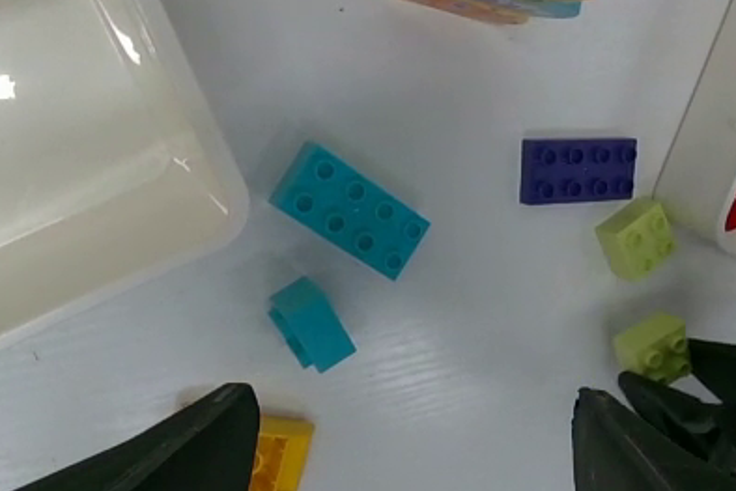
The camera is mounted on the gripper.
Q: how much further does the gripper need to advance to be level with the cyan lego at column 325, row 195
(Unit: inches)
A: 6.1 inches
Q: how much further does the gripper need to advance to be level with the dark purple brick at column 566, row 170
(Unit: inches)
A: 8.2 inches
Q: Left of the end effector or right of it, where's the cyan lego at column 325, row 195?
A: left
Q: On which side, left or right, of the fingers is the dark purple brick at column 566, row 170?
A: right
